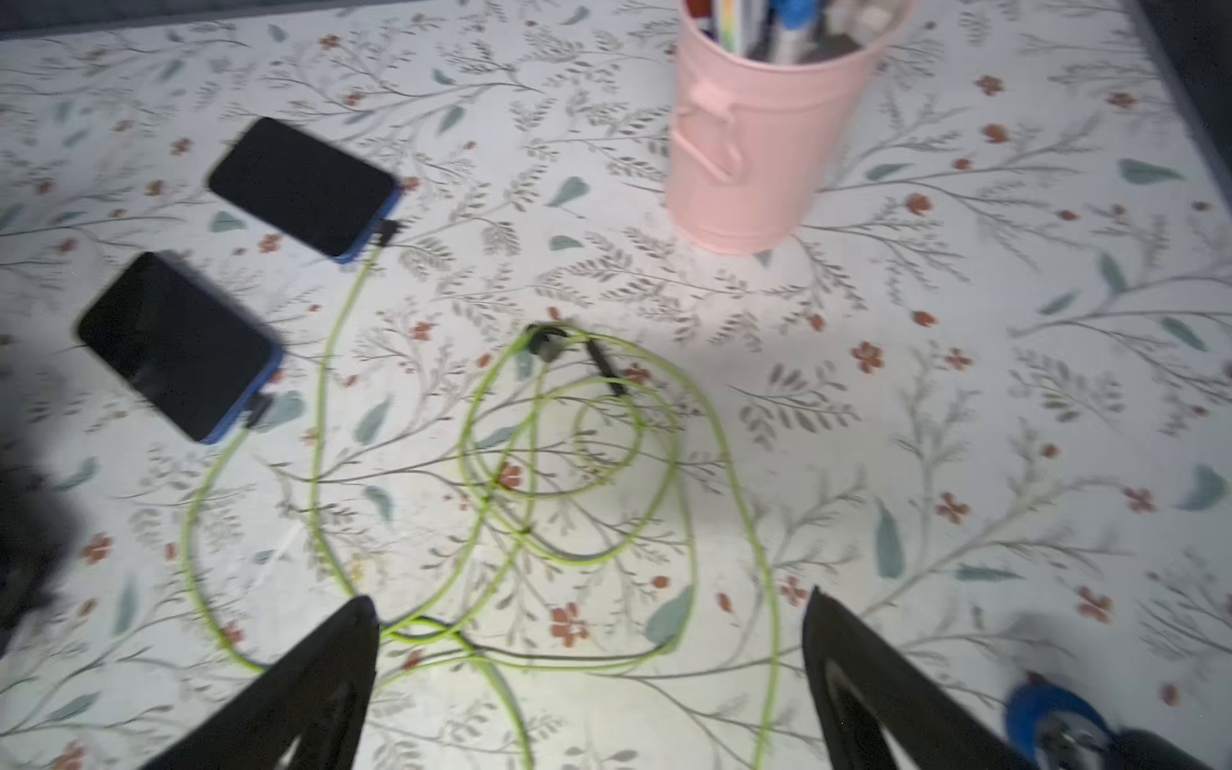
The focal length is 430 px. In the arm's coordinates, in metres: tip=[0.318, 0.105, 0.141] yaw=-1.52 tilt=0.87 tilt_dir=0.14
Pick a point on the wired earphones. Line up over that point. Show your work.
Wired earphones: pixel (587, 560)
Spot straight below the gripper: (624, 598)
Offset right in the image ≈ -0.018 m
Offset up in the image ≈ 0.016 m
Image right, in the arm's axes = (cos(yaw), sin(yaw)) = (cos(-1.52), sin(-1.52)) = (0.051, -0.999)
Image up, in the arm's axes = (-sin(yaw), cos(yaw)) = (0.999, 0.051)
Move = offset right * image right + offset up * image up = -0.018 * (0.051, -0.999) + 0.016 * (0.999, 0.051) = (0.015, 0.019) m
Goal = tip + move = (0.318, 0.105) + (0.015, 0.019) = (0.333, 0.124) m
Length of the move = sqrt(0.015^2 + 0.019^2) = 0.024 m
Lined up already (within 0.02 m)? 0.024 >= 0.02, so no
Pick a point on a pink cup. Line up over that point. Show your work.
Pink cup: pixel (752, 167)
Spot straight below the gripper: (624, 598)
Offset right in the image ≈ 0.065 m
Offset up in the image ≈ 0.173 m
Image right, in the arm's axes = (cos(yaw), sin(yaw)) = (cos(-1.52), sin(-1.52)) = (0.051, -0.999)
Image up, in the arm's axes = (-sin(yaw), cos(yaw)) = (0.999, 0.051)
Move = offset right * image right + offset up * image up = 0.065 * (0.051, -0.999) + 0.173 * (0.999, 0.051) = (0.176, -0.056) m
Goal = tip + move = (0.318, 0.105) + (0.176, -0.056) = (0.494, 0.049) m
Length of the move = sqrt(0.176^2 + (-0.056)^2) = 0.185 m
Lined up already (within 0.02 m)? 0.185 >= 0.02, so no
